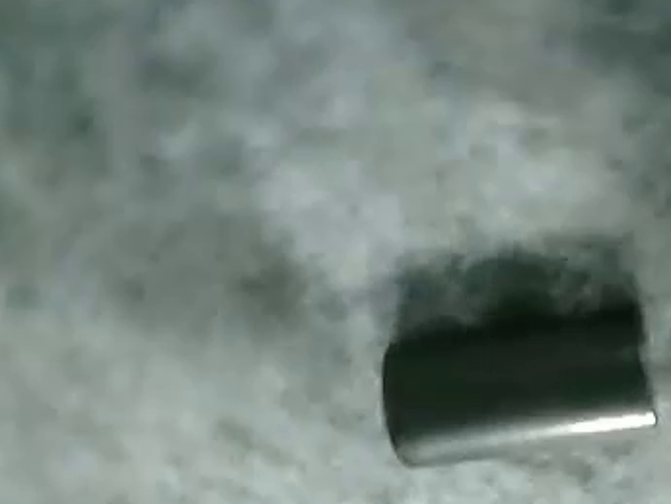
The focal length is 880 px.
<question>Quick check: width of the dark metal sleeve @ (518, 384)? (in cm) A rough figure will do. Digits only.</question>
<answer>2</answer>
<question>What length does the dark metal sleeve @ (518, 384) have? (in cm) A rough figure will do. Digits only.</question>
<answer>4</answer>
